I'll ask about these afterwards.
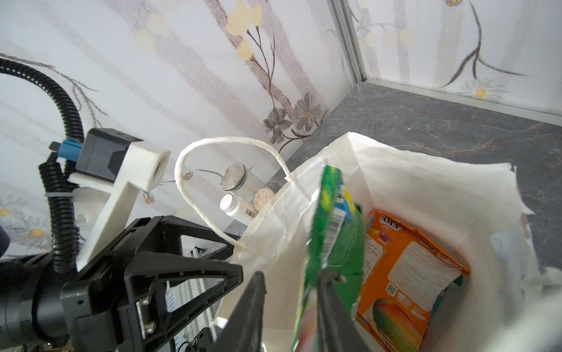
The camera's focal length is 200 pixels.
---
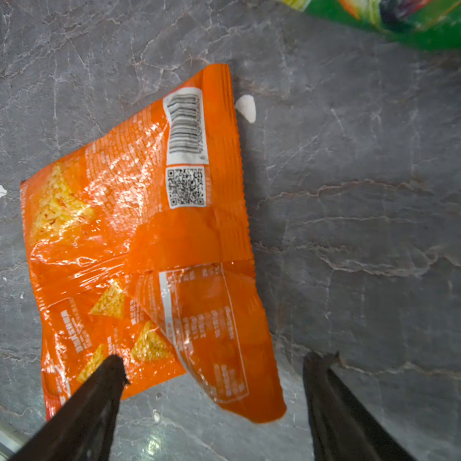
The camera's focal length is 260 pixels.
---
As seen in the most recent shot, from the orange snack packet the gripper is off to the right.
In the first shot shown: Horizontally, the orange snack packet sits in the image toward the right.
